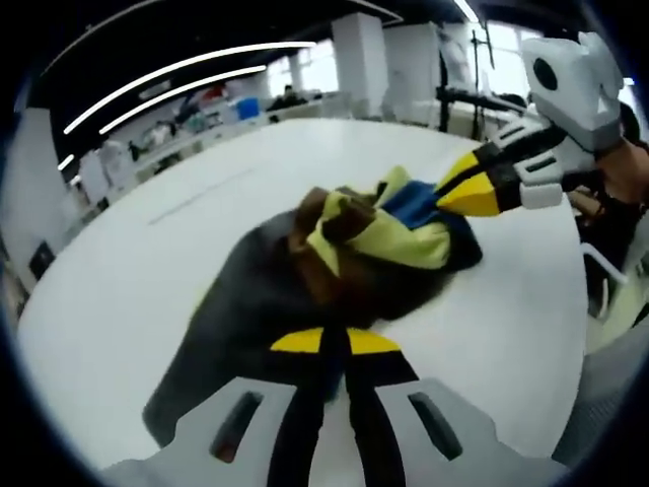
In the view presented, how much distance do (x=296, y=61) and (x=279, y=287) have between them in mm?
6352

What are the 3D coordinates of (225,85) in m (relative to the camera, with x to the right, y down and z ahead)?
(-2.961, -4.189, 4.300)

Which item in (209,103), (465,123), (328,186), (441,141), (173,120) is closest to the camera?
(328,186)

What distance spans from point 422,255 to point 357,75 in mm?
4516

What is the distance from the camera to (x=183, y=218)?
0.938 feet

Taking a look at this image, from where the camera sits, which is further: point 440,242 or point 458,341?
point 440,242

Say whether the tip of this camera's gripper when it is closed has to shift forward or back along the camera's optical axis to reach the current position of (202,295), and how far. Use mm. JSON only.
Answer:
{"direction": "forward", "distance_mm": 36}

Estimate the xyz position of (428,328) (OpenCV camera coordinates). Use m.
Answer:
(0.061, 0.058, 0.119)

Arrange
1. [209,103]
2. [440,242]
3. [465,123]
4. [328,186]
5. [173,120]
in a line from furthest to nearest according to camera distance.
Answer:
[209,103] > [173,120] > [465,123] > [328,186] > [440,242]

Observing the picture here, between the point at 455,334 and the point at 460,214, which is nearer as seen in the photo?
the point at 455,334

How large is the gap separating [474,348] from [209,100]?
6.560 meters

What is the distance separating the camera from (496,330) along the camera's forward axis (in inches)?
4.09

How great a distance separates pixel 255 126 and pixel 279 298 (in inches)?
95.66

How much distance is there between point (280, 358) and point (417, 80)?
4929 mm

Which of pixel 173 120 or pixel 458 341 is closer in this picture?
pixel 458 341

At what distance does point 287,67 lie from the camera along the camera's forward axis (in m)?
4.428

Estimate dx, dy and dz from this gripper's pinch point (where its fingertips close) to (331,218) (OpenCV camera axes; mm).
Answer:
(1, -62, 8)

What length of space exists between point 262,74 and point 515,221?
6.916m

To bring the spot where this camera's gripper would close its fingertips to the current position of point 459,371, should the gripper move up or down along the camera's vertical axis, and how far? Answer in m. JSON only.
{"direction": "down", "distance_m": 0.028}

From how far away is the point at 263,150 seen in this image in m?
0.526

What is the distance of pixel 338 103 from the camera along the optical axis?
7.042 feet

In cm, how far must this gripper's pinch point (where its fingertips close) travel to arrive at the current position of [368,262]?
4.3

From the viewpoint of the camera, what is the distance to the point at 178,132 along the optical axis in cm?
398.7

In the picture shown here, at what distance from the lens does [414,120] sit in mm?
3891

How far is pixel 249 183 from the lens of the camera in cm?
34.4

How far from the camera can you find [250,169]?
0.406 metres

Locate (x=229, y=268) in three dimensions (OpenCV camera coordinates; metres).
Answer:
(-0.071, 0.021, 0.135)
